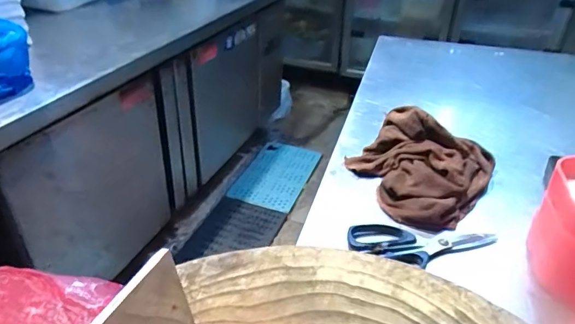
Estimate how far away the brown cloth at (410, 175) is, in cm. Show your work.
Edge pixels: (380, 128), (471, 211)
Actual size ≈ 17.5 cm
Size in the image = sqrt((471 - 380)^2 + (211 - 128)^2) = 123 px
Focal length ≈ 420 px
Depth = focal length * actual size / size in the image = 420 * 17.5 / 123 = 59.8 cm
